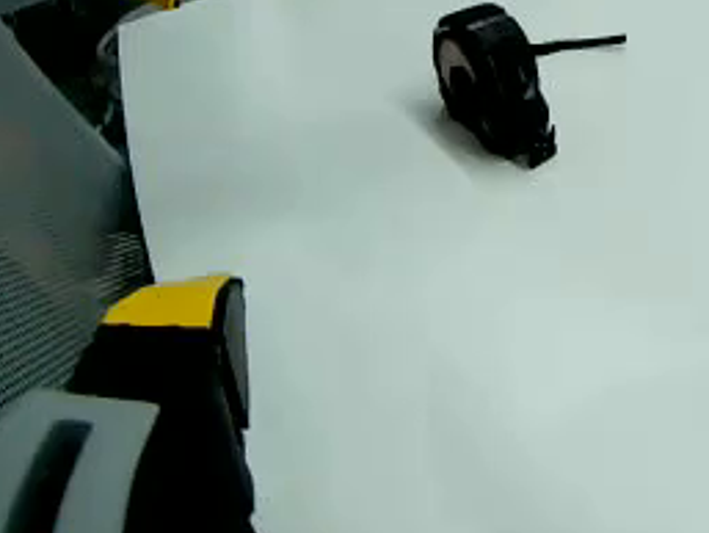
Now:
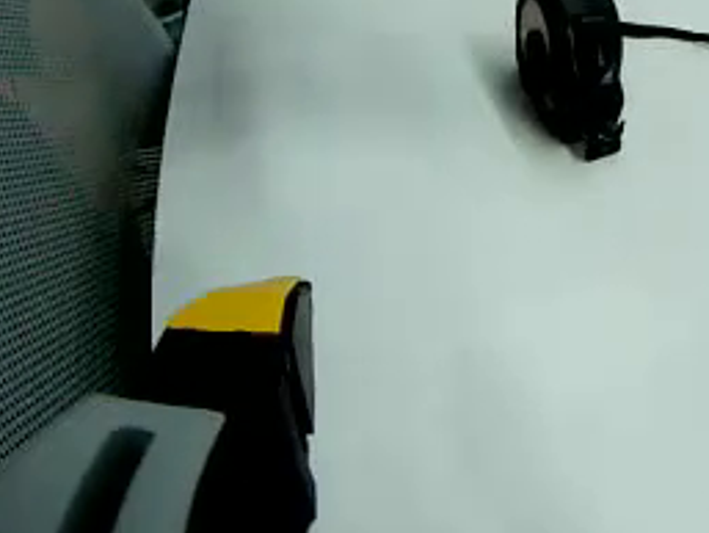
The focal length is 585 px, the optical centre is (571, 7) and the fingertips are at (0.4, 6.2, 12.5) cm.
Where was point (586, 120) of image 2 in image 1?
[521, 133]
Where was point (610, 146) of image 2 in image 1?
[548, 151]
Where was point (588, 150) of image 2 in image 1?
[530, 159]
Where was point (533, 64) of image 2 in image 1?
[461, 96]
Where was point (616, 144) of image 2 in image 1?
[552, 148]
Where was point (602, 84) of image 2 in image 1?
[526, 99]
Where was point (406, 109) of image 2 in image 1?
[349, 161]
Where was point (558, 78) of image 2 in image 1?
[488, 103]
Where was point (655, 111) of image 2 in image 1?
[576, 116]
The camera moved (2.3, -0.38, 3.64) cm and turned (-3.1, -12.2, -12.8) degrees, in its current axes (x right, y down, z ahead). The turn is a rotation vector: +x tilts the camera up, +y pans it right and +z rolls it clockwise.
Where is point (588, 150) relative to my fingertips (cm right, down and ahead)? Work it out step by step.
Match in image 1: (530, 159)
Lens distortion: too large to triangulate
Estimated depth ≈ 33.0 cm
Right of the camera = (x - centre x) * depth / focal length = (588 - 571) * 33.0 / 585 = 1.0 cm
Down from the camera = (y - centre y) * depth / focal length = (150 - 7) * 33.0 / 585 = 8.1 cm
From the fingertips = (right, down, depth) - fingertips = (1.0, 8.1, 33.0) - (0.4, 6.2, 12.5) = (0.6, 1.9, 20.5) cm
Would the fingertips close on that exact spot? no
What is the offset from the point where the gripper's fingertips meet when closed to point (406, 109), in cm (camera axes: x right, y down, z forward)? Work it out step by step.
Match in image 1: (349, 161)
Lens distortion: too large to triangulate
Estimated depth ≈ 35.1 cm
Right of the camera ≈ -10.3 cm
Down from the camera ≈ 6.3 cm
From the fingertips = (right, down, depth) - fingertips = (-10.3, 6.3, 35.1) - (0.4, 6.2, 12.5) = (-10.7, 0.1, 22.6) cm
Would the fingertips close on that exact spot? no
